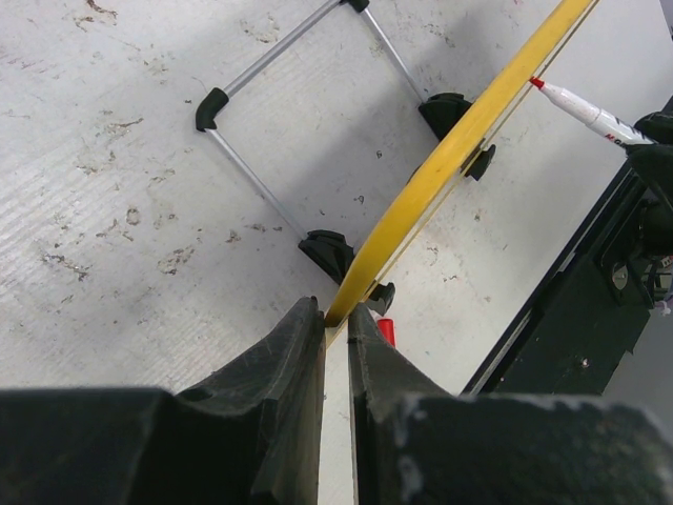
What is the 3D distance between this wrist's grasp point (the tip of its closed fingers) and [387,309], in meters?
0.187

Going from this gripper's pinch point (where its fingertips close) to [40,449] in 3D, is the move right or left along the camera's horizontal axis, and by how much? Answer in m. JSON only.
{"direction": "left", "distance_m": 0.020}

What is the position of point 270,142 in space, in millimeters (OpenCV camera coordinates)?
(-41, -68, 286)

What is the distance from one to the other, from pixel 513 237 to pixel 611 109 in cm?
21.8

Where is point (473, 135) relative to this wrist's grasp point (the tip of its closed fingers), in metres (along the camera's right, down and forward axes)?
(0.027, -0.041, -0.063)

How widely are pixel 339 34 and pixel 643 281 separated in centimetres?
43.0

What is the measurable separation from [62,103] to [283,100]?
12.1 cm

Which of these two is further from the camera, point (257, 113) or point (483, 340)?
point (483, 340)

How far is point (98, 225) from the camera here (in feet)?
0.777

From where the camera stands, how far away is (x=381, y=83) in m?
0.329

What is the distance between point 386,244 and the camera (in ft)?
0.288

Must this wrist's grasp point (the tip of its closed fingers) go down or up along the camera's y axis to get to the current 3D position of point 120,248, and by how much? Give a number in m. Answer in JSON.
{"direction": "up", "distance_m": 0.021}

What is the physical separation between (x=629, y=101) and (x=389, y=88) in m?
0.345

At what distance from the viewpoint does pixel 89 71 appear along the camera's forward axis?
9.29 inches

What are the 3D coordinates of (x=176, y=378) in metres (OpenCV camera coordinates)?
(-0.089, 0.070, 0.255)

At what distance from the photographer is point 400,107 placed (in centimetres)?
33.8

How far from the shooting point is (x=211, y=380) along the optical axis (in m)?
0.083

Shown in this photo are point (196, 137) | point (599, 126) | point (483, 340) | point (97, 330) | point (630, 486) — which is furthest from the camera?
point (483, 340)

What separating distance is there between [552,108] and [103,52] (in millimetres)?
385

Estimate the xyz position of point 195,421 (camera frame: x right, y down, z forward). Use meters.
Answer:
(-0.013, 0.015, 0.040)

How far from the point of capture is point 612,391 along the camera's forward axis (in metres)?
0.477

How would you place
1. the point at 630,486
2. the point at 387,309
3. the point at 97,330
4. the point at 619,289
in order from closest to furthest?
the point at 630,486 → the point at 97,330 → the point at 387,309 → the point at 619,289

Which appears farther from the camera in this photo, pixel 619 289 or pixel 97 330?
pixel 619 289

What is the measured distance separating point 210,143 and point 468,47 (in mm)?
238

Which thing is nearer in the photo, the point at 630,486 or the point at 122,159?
the point at 630,486

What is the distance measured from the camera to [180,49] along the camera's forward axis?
0.850ft

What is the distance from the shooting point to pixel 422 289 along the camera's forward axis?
346 mm
